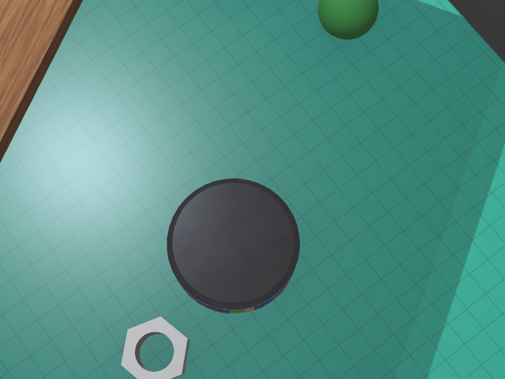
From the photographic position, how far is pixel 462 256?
0.504m

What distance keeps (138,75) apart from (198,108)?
1.99 inches

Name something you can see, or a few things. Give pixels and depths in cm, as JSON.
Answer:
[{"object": "can", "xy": [233, 245], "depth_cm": 47.0}]

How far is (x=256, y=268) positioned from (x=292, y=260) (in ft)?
0.075

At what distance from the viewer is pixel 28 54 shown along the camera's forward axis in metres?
0.523

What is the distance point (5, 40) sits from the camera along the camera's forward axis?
0.526 m

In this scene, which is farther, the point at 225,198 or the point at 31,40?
the point at 31,40

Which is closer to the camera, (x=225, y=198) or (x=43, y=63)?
(x=225, y=198)

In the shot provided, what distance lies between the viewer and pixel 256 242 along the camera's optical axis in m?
0.470

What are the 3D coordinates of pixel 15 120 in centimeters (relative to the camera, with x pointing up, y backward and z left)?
(4.8, -51.7, 16.5)

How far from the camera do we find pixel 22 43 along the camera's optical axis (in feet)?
1.723

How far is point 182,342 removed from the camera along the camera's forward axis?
0.469 meters

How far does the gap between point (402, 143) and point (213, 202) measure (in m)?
0.145

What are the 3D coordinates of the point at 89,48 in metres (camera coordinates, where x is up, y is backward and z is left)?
(0.102, -0.541, 0.119)

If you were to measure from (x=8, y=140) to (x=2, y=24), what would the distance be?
0.085 meters

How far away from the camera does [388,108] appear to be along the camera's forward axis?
53.1 centimetres

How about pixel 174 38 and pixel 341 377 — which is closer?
pixel 341 377

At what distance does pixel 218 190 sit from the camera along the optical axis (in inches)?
18.85
